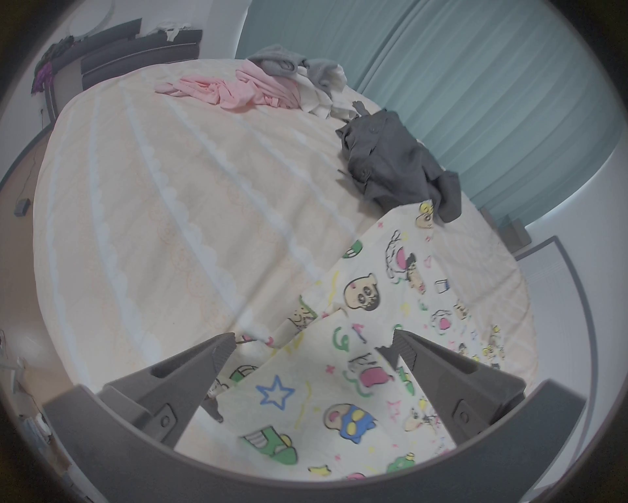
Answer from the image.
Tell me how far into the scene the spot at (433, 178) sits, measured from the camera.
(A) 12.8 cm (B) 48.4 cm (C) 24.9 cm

(C)

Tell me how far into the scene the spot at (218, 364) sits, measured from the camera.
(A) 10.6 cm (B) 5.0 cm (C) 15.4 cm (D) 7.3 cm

(D)

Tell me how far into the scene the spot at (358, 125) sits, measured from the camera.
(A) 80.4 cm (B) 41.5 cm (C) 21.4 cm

(C)

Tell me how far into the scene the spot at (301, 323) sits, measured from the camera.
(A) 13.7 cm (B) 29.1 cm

(A)

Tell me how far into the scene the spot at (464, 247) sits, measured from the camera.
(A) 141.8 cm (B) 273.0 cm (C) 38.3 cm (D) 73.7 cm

(C)

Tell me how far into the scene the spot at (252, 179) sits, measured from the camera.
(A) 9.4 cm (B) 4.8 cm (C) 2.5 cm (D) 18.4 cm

(D)

